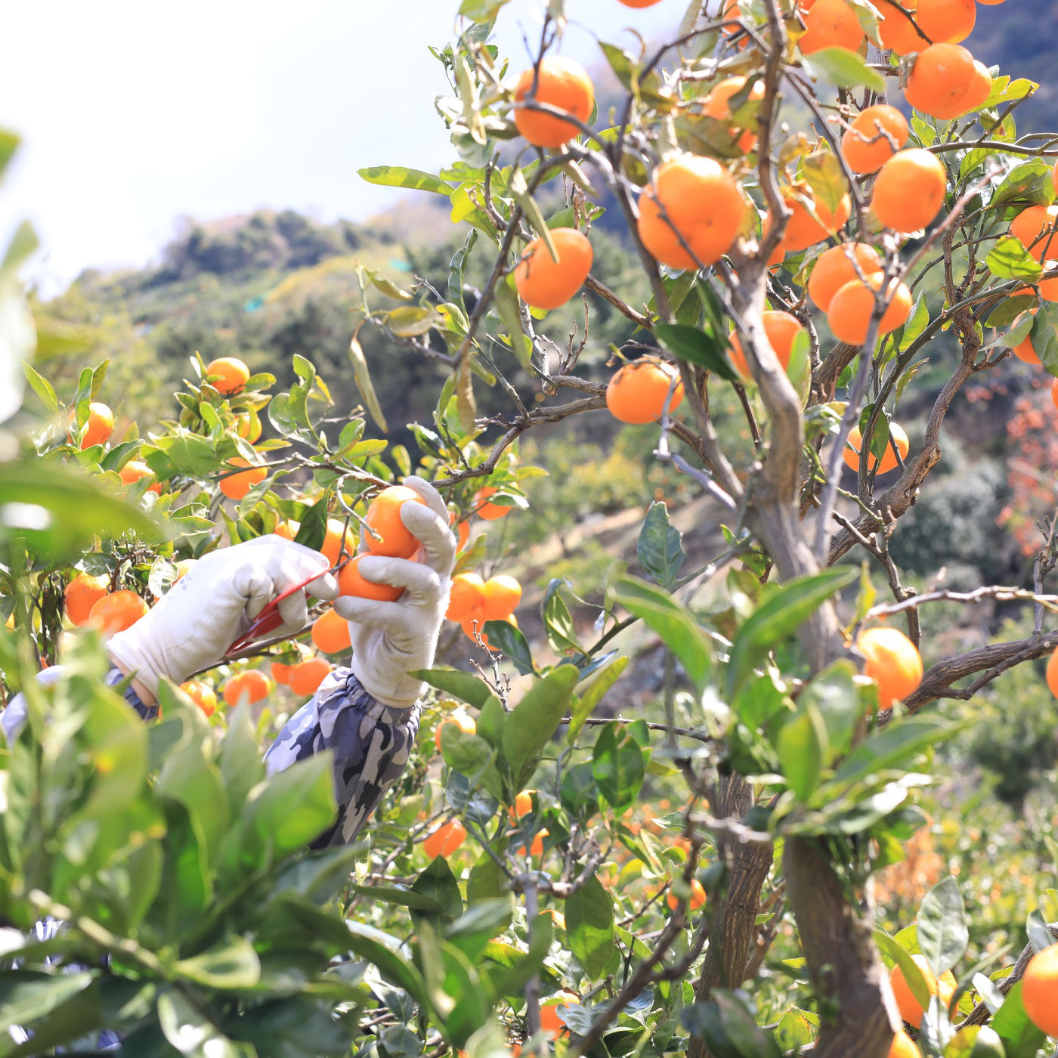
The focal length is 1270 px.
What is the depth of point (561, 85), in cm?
75.5
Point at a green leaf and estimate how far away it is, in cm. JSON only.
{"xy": [781, 619], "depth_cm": 64.0}
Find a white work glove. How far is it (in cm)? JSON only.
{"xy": [219, 607], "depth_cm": 93.7}
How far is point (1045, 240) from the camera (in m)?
0.982
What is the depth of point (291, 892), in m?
0.635
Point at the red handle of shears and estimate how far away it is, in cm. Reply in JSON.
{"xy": [273, 614], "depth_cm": 96.3}
